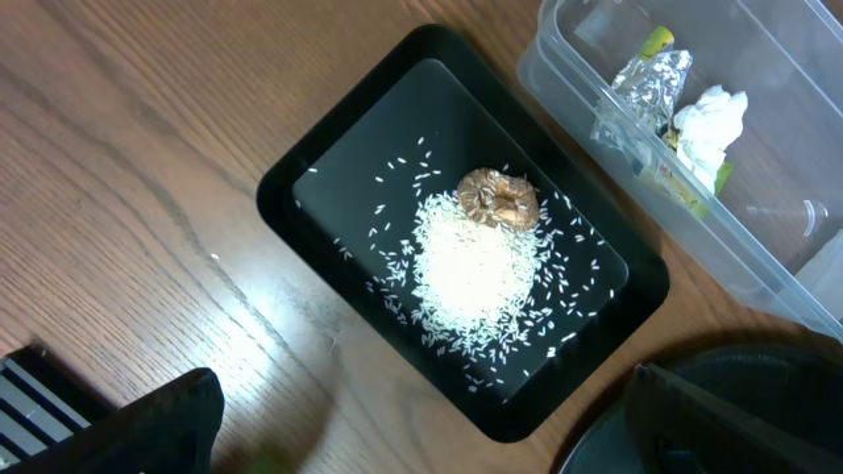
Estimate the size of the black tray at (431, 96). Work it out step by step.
Real size: about 28.0 cm
Edge pixels: (339, 106), (596, 366)
Size in pixels = sqrt((596 - 339)^2 + (366 - 106)^2) = 366 px
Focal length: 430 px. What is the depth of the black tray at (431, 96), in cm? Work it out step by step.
Depth = focal length * real size / size in pixels = 430 * 28.0 / 366 = 32.9 cm
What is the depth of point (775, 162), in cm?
36.0
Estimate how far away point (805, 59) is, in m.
0.327
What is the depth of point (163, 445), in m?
0.076
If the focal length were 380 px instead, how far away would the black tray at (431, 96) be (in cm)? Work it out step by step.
Depth = focal length * real size / size in pixels = 380 * 28.0 / 366 = 29.1 cm
